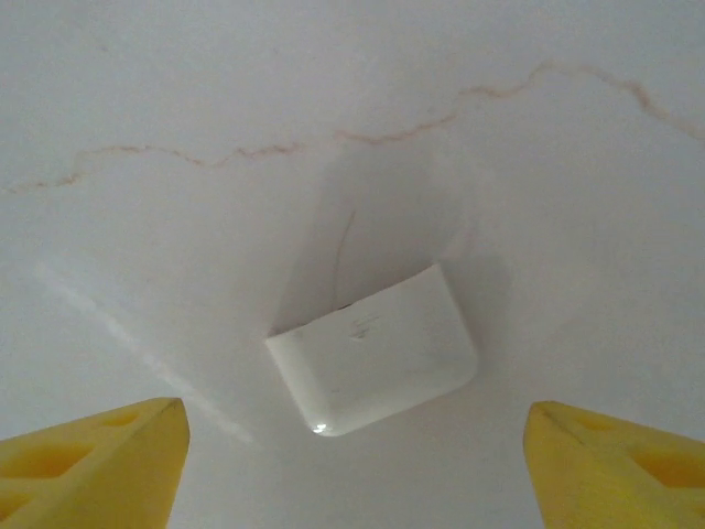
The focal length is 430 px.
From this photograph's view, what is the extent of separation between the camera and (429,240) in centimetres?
12.5

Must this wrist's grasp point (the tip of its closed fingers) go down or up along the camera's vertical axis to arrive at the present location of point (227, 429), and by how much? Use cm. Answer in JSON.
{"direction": "down", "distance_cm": 1.9}

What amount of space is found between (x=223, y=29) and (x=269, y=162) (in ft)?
0.123

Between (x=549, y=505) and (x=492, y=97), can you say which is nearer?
(x=549, y=505)

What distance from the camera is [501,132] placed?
11.8cm

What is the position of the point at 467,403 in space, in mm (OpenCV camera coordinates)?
(36, 43, 133)

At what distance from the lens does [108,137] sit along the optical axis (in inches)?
4.86

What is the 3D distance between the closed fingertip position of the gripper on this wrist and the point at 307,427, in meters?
0.049

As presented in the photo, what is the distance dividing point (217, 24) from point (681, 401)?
17.3cm

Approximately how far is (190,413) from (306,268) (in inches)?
2.43

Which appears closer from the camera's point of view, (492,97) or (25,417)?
(492,97)

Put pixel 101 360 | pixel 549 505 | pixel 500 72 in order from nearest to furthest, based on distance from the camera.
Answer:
pixel 549 505, pixel 500 72, pixel 101 360

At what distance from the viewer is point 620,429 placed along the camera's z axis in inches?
2.96

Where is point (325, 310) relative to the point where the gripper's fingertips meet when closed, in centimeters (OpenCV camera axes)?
(-0.9, -2.0, 3.6)

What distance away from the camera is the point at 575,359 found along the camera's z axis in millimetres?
129

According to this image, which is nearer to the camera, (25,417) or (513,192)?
(513,192)

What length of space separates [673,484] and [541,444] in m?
0.022

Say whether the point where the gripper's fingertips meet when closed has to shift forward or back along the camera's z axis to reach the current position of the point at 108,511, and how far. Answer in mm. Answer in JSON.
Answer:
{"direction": "back", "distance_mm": 28}

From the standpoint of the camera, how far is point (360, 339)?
11.9cm

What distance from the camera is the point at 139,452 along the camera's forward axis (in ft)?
0.244

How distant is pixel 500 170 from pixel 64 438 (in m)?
0.116

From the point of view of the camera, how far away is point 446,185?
0.398 ft

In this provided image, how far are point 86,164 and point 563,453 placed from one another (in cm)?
14.0

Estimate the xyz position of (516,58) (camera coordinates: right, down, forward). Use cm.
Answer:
(4.4, -5.5, 11.4)

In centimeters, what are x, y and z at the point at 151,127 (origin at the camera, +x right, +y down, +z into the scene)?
(-5.7, -3.9, 12.2)

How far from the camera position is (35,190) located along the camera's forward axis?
0.127m

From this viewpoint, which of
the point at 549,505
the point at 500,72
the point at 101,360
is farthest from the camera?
the point at 101,360
